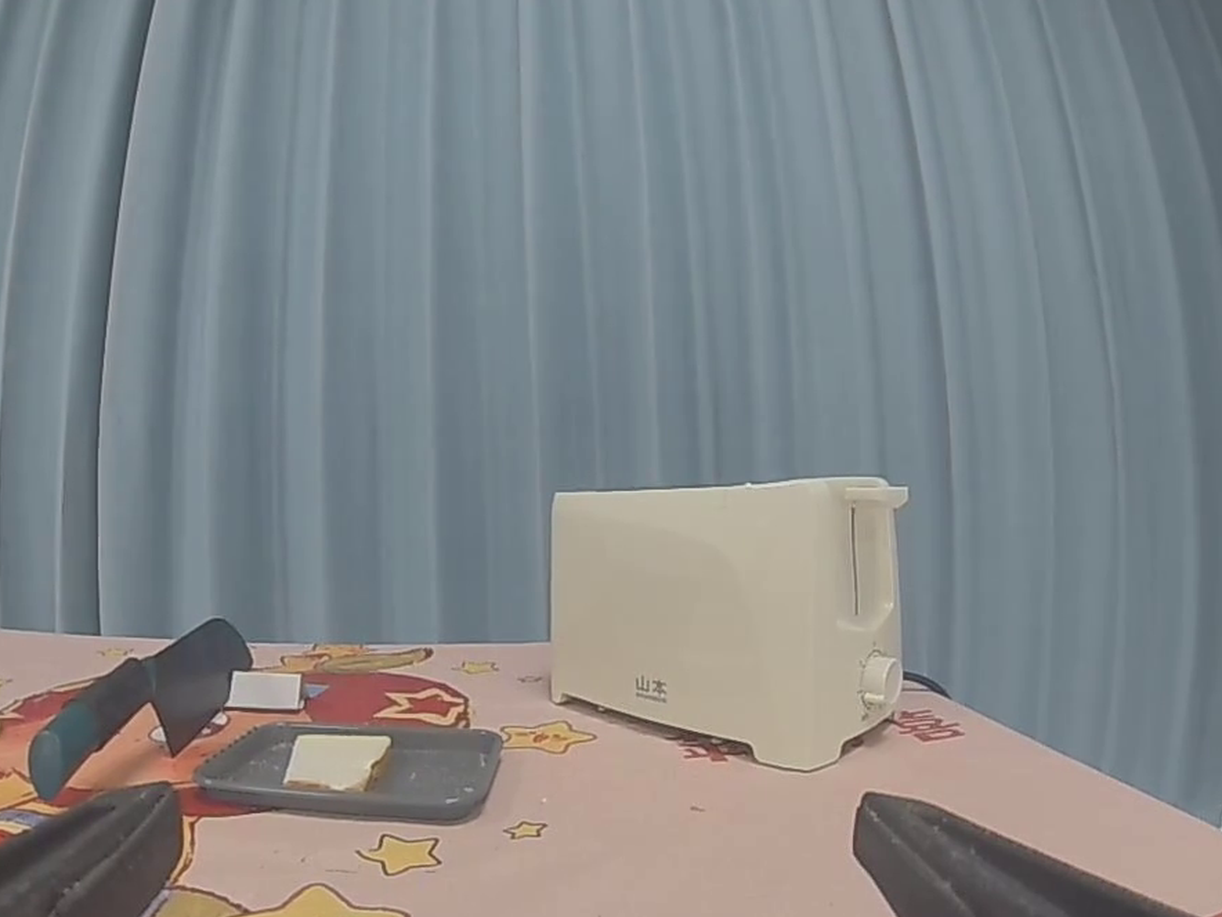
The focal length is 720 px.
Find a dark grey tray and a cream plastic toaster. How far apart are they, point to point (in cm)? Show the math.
Dark grey tray: pixel (436, 776), depth ≈ 36.9 cm
Cream plastic toaster: pixel (740, 614), depth ≈ 39.5 cm
Offset across the image ≈ 18.9 cm
Depth offset = 39.5 − 36.9 = 2.6 cm
Distance = √(offset across the image² + depth offset²) = √(18.9² + 2.6²) = 19.1 cm
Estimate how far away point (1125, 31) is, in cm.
127.9
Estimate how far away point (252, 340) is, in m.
1.298
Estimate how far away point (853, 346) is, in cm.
126.7
